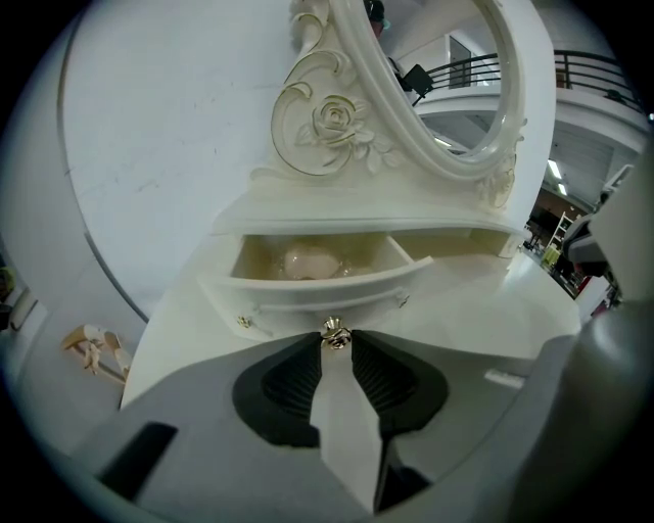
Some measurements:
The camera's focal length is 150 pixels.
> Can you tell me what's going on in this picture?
A gripper with black fingers is holding a small gold-colored knob in front of an ornate cream vanity whose drawer is pulled open, with a large indoor space in the background.
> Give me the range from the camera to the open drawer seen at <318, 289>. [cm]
10.1 cm.
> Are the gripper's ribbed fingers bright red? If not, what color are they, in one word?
Black
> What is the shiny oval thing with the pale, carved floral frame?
It is a mirror.
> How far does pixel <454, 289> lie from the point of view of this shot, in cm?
20.1 cm.
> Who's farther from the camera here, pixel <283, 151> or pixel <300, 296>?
Pixel <283, 151>.
